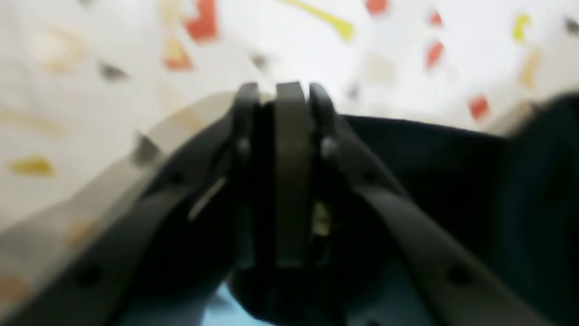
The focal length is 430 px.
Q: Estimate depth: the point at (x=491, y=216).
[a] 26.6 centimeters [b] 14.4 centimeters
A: b
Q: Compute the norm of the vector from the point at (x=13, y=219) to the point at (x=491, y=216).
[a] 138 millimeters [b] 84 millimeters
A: a
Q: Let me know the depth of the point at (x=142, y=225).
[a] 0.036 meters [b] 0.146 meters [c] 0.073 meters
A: c
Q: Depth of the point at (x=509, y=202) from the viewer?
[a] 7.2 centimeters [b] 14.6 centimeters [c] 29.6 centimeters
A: b
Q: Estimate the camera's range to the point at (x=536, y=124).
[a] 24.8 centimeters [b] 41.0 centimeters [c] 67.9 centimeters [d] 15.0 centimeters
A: d
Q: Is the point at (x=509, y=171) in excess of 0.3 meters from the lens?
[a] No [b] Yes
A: a
